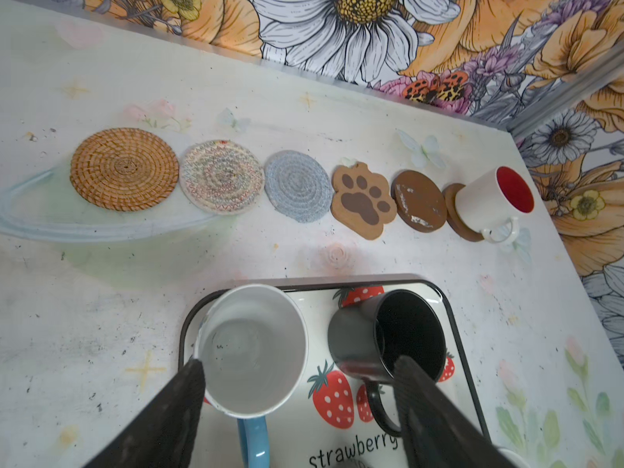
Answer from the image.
**Question:** Guess how far pixel (229, 35) is from the lens.
(A) 43.7cm
(B) 162.9cm
(C) 84.4cm
(D) 314.5cm
**Answer:** A

**Question:** Distance, pixel (316, 46) to pixel (140, 399)?
(A) 101.9cm
(B) 54.4cm
(C) 29.1cm
(D) 190.8cm
**Answer:** B

**Question:** How far is pixel (140, 399) from where the picture was taken?
(A) 16.1cm
(B) 34.4cm
(C) 23.5cm
**Answer:** C

**Question:** How far away does pixel (571, 61) sit from the point where this was shot?
(A) 12.3cm
(B) 20.7cm
(C) 58.1cm
(D) 34.7cm
**Answer:** C

**Question:** How much distance separates the camera from pixel (534, 243)?
(A) 56.1cm
(B) 30.5cm
(C) 103.0cm
(D) 189.2cm
**Answer:** A

**Question:** Which is closer to the camera if you compare pixel (431, 162) and pixel (408, 249)?
(A) pixel (408, 249)
(B) pixel (431, 162)
**Answer:** A

**Question:** Work out how far pixel (571, 61) is from pixel (431, 162).
(A) 68.1cm
(B) 38.8cm
**Answer:** B

**Question:** How far does pixel (229, 35) sit from pixel (534, 243)?
(A) 34.9cm
(B) 8.7cm
(C) 69.8cm
(D) 17.5cm
**Answer:** C

